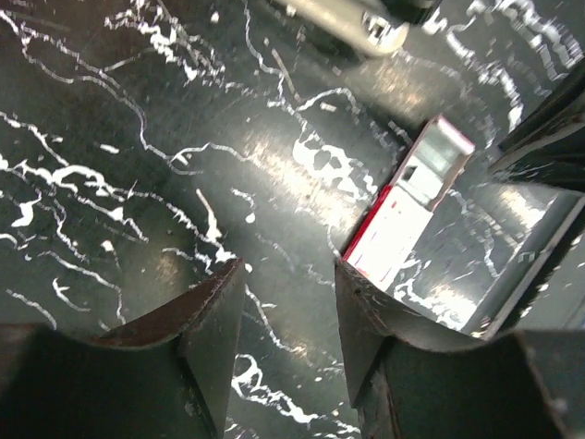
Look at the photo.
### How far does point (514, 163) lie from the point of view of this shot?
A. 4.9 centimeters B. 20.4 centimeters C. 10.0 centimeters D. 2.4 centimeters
B

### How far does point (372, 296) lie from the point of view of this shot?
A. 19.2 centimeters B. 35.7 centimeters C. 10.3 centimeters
C

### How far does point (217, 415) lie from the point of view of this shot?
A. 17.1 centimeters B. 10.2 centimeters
B

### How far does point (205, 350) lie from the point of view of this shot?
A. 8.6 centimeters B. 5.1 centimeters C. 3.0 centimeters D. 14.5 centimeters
A

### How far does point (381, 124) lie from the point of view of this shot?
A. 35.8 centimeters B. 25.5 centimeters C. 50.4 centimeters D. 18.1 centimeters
B

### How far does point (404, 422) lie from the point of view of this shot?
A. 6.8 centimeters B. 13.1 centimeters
A

